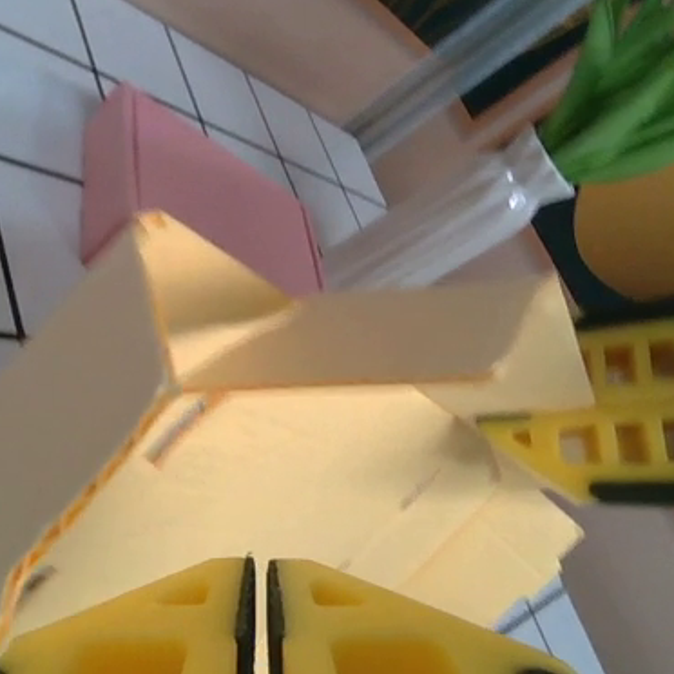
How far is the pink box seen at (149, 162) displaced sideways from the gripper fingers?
Left by 5.6 cm
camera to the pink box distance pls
~36.7 cm
